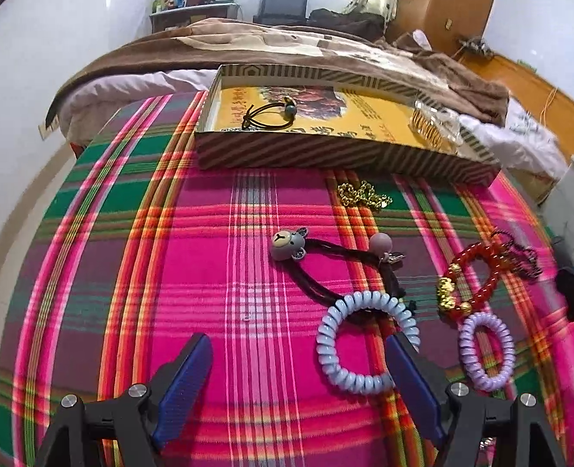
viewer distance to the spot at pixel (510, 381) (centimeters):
11
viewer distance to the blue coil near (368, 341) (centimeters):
13
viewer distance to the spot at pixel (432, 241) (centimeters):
18
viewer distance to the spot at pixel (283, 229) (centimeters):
17
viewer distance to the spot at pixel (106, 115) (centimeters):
51
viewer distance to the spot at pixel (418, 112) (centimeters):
28
